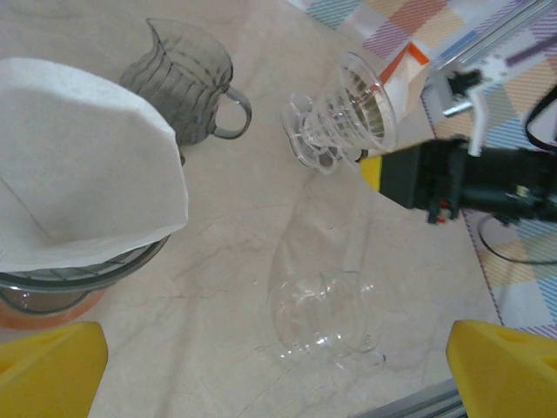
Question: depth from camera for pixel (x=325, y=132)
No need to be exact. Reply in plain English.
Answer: About 16 inches from the camera.

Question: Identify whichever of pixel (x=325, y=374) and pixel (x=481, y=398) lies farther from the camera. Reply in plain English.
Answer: I'd go with pixel (x=325, y=374).

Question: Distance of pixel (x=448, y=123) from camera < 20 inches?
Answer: no

